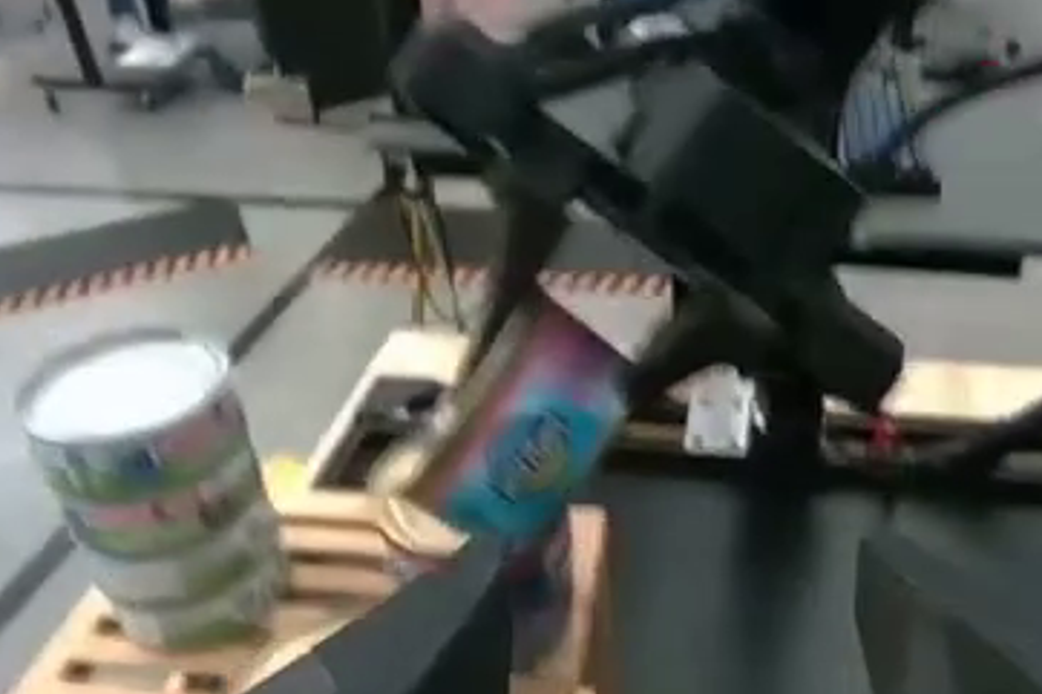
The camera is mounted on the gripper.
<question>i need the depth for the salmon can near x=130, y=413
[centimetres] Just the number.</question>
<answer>38</answer>
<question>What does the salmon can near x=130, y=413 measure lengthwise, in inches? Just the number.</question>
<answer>6</answer>
